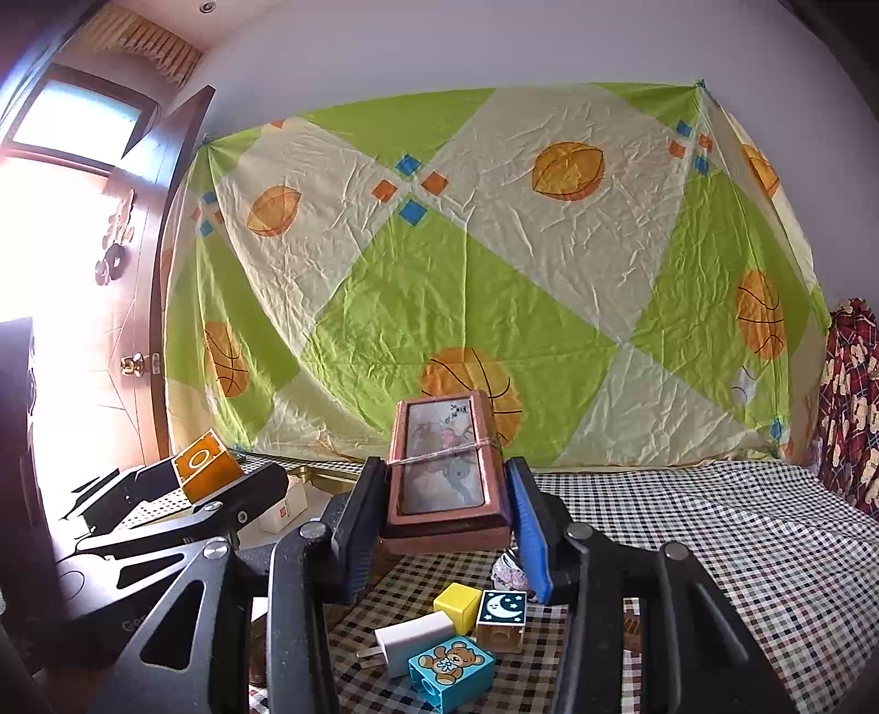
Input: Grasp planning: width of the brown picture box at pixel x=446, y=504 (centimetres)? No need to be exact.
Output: 4 cm.
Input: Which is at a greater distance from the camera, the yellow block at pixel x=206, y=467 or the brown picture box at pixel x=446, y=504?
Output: The yellow block.
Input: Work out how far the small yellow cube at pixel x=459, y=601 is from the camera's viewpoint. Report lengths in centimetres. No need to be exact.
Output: 20 cm.
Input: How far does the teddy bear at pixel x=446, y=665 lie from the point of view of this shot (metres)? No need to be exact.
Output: 0.14 m.
